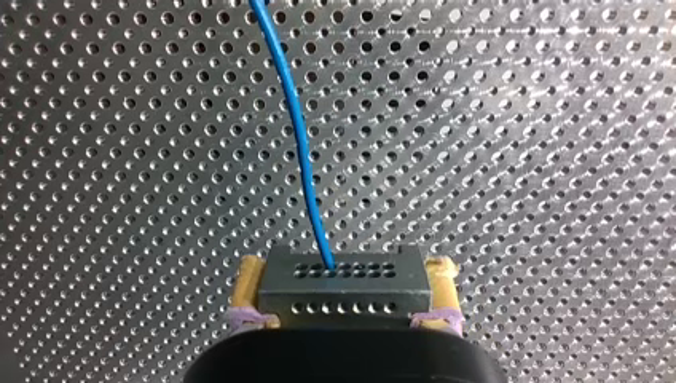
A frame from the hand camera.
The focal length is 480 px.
From where the picture was taken, the spot at pixel (560, 131) is about 35.6 centimeters away.
The grey metal connector at pixel (341, 283) has a depth from the camera of 11.2 centimeters.
Going straight from the grey metal connector at pixel (341, 283) to the spot at pixel (259, 343) covers 3.4 centimeters.
